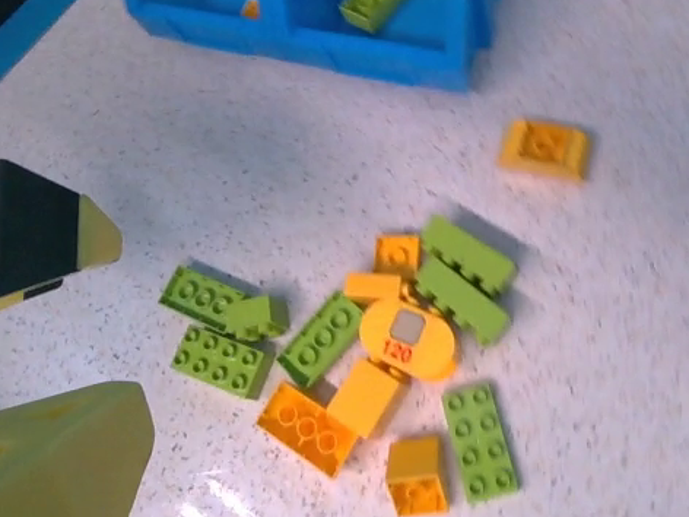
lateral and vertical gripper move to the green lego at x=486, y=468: Right by 3.6 centimetres, down by 22.1 centimetres.
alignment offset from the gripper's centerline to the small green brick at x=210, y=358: Left by 14.7 centimetres, down by 19.8 centimetres.
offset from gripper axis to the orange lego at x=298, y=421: Left by 8.1 centimetres, down by 21.4 centimetres.
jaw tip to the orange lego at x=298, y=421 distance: 29.9 centimetres.
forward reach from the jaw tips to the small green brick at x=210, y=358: 23.1 centimetres.
